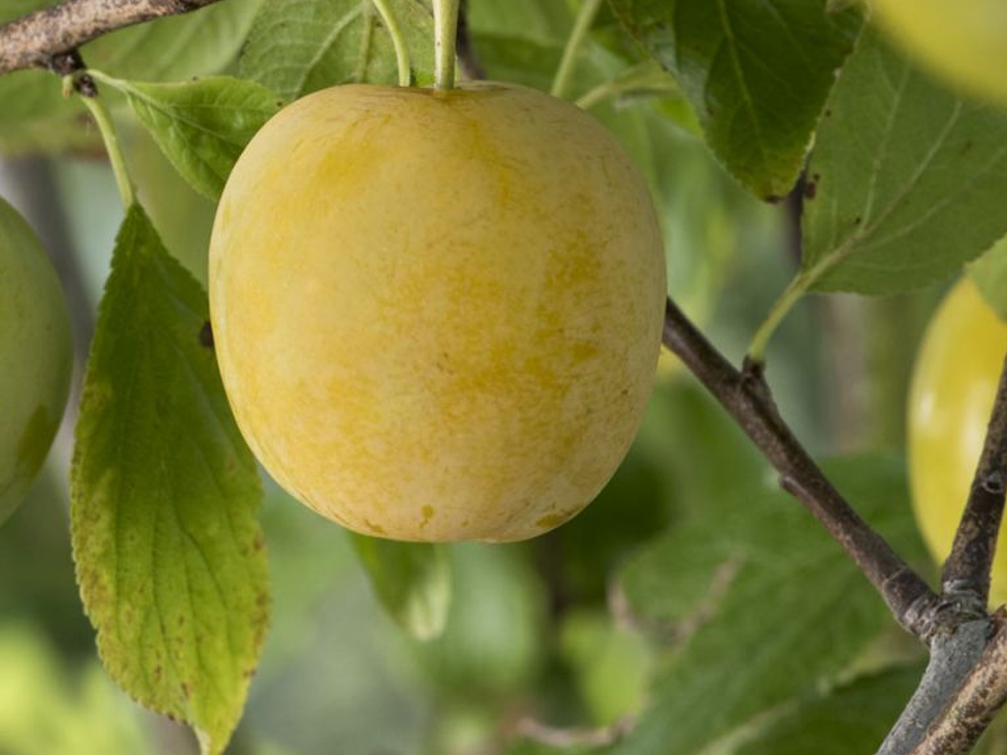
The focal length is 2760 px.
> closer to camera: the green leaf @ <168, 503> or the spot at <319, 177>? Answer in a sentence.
In the comparison between the green leaf @ <168, 503> and the spot at <319, 177>, the closer to the camera is the spot at <319, 177>.
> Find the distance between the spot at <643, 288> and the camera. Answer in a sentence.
The spot at <643, 288> appears at a camera distance of 23.2 cm.
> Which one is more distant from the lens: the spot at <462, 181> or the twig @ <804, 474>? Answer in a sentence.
Of the spot at <462, 181> and the twig @ <804, 474>, the camera is farther from the twig @ <804, 474>.
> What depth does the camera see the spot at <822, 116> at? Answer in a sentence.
The spot at <822, 116> appears at a camera distance of 28.7 cm.
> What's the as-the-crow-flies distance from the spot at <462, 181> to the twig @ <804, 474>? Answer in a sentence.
The spot at <462, 181> and the twig @ <804, 474> sit about 6.3 cm from each other.
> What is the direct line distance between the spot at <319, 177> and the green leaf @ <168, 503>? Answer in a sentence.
A string stretched from the spot at <319, 177> to the green leaf @ <168, 503> would measure 5.8 cm.
